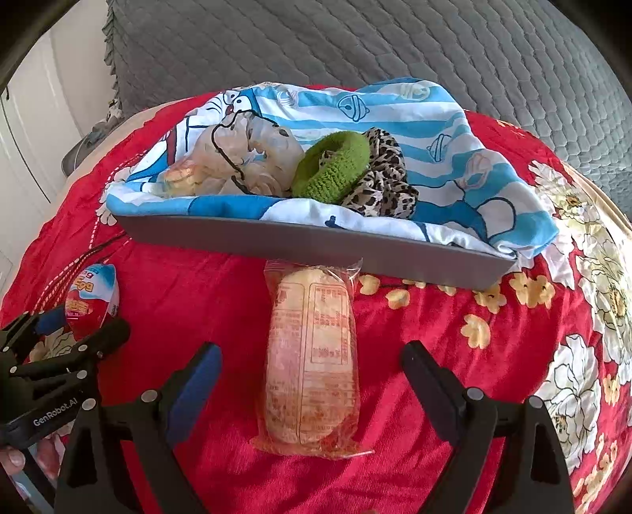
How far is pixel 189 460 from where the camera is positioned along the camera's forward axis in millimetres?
86

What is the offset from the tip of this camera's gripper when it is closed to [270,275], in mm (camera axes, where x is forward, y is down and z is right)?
(7, -37, -27)

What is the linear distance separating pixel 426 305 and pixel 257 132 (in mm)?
175

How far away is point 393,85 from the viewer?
20.8 cm

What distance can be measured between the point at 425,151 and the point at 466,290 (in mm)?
156

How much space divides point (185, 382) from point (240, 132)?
6.81 inches

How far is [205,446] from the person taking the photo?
91mm

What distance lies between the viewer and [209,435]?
0.095 meters

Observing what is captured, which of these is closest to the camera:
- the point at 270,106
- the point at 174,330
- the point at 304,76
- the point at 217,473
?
the point at 217,473

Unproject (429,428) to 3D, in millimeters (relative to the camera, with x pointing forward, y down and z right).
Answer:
(95, 77, 58)

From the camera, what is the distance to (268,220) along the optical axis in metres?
0.124

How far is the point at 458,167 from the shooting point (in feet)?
0.517

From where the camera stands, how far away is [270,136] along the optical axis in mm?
163

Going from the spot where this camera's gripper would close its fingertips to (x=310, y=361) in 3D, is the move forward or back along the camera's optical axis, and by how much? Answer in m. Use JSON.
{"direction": "back", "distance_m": 0.034}

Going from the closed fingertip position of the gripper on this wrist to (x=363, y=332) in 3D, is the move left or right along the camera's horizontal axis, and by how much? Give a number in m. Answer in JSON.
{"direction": "right", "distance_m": 0.024}

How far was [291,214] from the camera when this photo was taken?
123 millimetres

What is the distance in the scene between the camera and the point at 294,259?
14.5cm

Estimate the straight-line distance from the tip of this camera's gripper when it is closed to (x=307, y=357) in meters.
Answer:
0.033

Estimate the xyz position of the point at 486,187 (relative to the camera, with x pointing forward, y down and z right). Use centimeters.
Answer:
(12.2, -5.8, 11.2)

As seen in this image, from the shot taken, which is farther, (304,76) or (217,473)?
(304,76)

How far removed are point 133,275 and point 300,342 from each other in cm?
15.4

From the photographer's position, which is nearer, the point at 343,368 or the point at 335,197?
the point at 343,368

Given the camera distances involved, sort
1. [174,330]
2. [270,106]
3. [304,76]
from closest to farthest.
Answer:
[174,330] < [270,106] < [304,76]

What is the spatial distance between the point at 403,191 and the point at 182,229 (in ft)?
0.468

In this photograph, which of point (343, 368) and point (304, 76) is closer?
point (343, 368)

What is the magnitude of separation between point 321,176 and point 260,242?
0.171ft

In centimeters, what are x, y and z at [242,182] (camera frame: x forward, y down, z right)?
(14.7, -6.2, -4.8)
